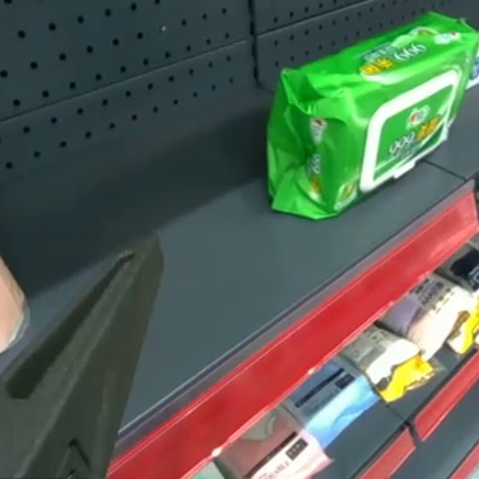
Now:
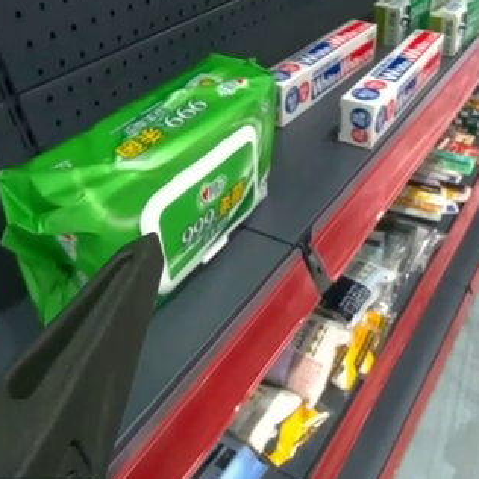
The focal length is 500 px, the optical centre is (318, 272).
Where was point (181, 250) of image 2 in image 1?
[385, 158]
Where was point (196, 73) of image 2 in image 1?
[414, 26]
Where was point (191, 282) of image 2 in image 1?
[381, 191]
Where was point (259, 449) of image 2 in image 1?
[374, 382]
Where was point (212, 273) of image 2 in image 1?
[397, 188]
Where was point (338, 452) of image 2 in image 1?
[442, 405]
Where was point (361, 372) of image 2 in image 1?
[476, 341]
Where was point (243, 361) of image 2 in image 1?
[416, 254]
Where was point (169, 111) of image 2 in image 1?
[396, 49]
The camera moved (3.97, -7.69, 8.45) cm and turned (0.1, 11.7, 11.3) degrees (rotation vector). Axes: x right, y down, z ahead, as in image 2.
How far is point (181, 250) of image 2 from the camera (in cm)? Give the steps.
In image 1: (385, 158)
Lens distortion: small
Without the rotation = (385, 158) rotated by (-0.1, -11.7, -11.3) degrees = (260, 158)
Shift in y = 158 - 250 = -92 px
Pixels from centre = 158 - 272 = -114 px
Depth = (focal length × move down - pixels from centre × move ahead) / shift = (500 × (-7.69) - (-114) × 8.45) / (-92) = (-3845 - (-963.3)) / (-92) = -2881.7 / (-92) = 31.3 cm
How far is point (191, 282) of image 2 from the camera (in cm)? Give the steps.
In image 1: (381, 191)
Lens distortion: small
Without the rotation = (381, 191) rotated by (-0.1, -11.7, -11.3) degrees = (262, 191)
Shift in y = 191 - 282 = -91 px
Pixels from centre = 191 - 272 = -81 px
Depth = (focal length × move down - pixels from centre × move ahead) / shift = (500 × (-7.69) - (-81) × 8.45) / (-91) = (-3845 - (-684.45)) / (-91) = -3160.55 / (-91) = 34.7 cm
